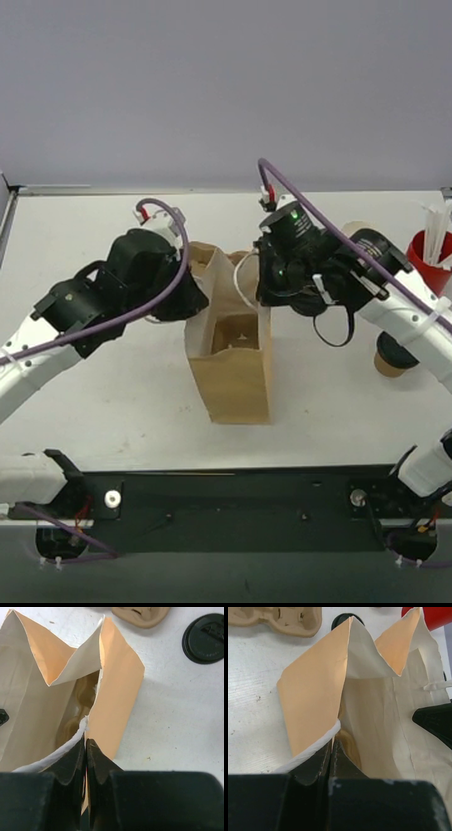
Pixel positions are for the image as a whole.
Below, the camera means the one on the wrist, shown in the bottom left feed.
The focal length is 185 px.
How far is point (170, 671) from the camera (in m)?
0.371
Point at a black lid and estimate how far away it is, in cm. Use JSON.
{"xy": [210, 637], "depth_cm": 33.3}
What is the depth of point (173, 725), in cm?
38.8
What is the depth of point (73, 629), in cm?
40.1
